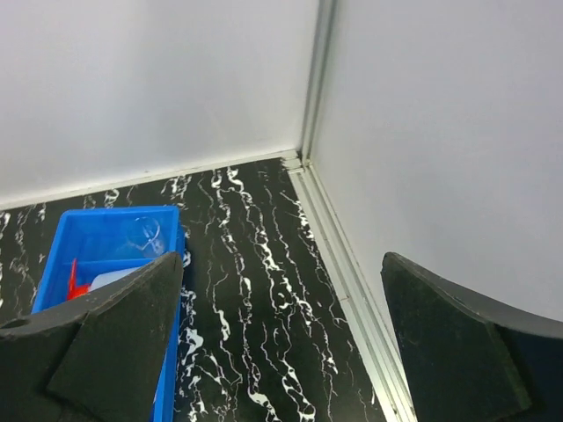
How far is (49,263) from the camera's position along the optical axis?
0.537 meters

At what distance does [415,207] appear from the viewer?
462mm

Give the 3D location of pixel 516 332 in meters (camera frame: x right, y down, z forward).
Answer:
(0.043, 0.022, 0.063)

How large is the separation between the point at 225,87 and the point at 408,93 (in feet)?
1.151

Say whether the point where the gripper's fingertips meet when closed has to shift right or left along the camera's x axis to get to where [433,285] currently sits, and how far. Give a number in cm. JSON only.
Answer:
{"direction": "right", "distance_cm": 4.6}

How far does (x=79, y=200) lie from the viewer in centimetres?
70.5

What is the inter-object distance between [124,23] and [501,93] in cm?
50.2

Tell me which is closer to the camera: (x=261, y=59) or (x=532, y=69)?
(x=532, y=69)

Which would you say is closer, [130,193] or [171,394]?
[171,394]

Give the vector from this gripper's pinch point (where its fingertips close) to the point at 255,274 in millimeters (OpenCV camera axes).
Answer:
(-53, 91, 488)

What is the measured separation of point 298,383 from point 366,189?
1.095 feet

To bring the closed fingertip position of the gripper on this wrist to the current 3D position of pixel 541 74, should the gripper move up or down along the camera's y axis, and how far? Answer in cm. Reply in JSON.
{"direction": "up", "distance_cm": 13.1}

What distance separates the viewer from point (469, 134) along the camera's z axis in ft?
1.144

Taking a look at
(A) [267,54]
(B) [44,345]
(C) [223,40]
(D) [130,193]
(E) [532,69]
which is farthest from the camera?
(D) [130,193]

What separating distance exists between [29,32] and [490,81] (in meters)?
0.582

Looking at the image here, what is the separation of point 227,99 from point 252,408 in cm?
53.8

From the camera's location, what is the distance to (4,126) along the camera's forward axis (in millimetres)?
570

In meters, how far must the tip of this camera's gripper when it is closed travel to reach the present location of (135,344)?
0.067

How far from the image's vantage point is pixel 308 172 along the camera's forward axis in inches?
31.03

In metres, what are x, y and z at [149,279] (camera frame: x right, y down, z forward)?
(-0.045, 0.021, 0.113)

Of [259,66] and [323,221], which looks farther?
[323,221]

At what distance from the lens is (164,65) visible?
0.569 meters

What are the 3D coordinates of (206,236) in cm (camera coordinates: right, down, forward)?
(-15.4, 4.2, 67.6)

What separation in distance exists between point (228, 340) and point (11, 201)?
20.85 inches

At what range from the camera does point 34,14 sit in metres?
0.459

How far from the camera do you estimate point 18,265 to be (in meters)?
0.620

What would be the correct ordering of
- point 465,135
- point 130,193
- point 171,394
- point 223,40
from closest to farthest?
point 465,135 → point 171,394 → point 223,40 → point 130,193
